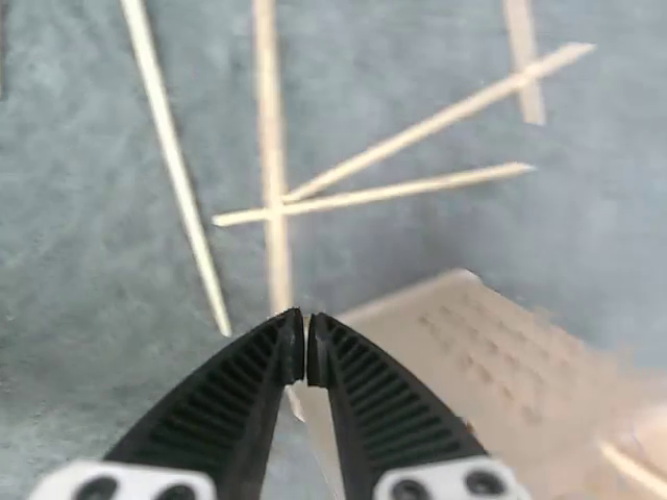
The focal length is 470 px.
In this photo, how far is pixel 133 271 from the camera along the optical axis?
0.850ft

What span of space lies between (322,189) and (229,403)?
0.20 meters

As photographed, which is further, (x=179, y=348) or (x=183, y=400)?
(x=179, y=348)

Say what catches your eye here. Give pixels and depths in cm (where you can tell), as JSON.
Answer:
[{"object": "pale woven basket", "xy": [522, 365]}, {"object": "single chopstick", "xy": [269, 155], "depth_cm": 26.8}]

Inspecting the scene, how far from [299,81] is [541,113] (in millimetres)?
178

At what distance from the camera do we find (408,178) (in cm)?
30.6

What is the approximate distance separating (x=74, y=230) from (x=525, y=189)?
29.4 cm

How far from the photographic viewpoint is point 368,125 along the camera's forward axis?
28.7 centimetres

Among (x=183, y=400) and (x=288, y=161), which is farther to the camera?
(x=288, y=161)

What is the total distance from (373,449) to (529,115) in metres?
0.30

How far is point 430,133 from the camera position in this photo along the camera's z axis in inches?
11.99

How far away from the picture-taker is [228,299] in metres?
0.28

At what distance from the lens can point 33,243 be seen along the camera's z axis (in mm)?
239

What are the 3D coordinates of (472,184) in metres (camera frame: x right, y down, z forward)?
(0.099, -0.042, 0.327)

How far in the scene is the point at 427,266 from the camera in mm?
331

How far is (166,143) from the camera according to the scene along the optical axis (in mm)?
247

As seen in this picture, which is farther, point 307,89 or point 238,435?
point 307,89

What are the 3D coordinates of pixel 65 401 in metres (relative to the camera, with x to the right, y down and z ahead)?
(-0.146, 0.086, 0.264)
